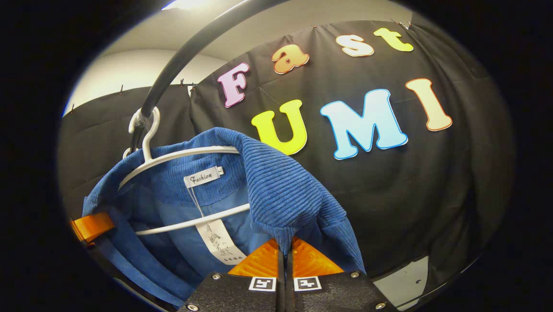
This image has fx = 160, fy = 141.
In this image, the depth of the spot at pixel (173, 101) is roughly 93.4 cm.
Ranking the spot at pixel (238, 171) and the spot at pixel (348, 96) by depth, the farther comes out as the spot at pixel (348, 96).
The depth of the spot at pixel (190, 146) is 17.8 cm.
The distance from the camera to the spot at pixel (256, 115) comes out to 85.3 cm.
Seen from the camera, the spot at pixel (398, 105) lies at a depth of 48.3 cm.
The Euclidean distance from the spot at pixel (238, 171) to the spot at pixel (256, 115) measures 73.6 cm.
